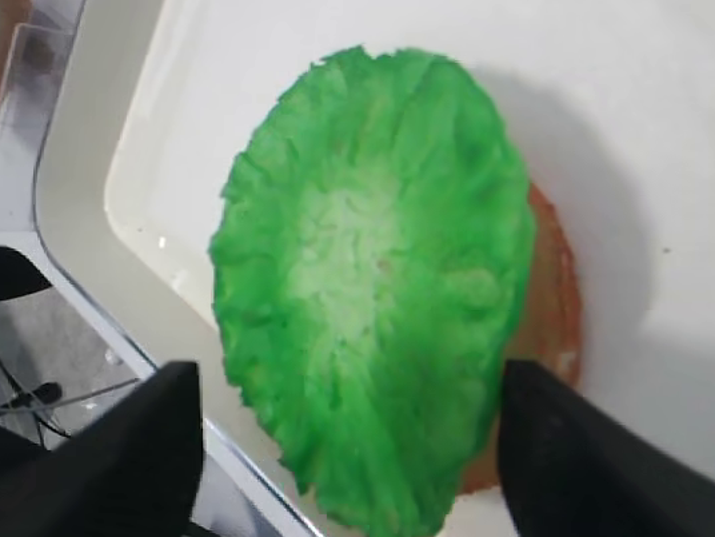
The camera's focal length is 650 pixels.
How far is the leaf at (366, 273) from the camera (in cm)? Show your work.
True size: about 9.6 cm
Opposite edges: (313, 492), (421, 50)
Size in the image = sqrt((421 - 313)^2 + (492 - 50)^2) = 455 px
Depth = focal length * true size / size in the image = 650 * 9.6 / 455 = 13.7 cm
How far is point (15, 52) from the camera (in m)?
0.253
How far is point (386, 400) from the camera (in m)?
0.128
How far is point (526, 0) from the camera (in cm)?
16.6
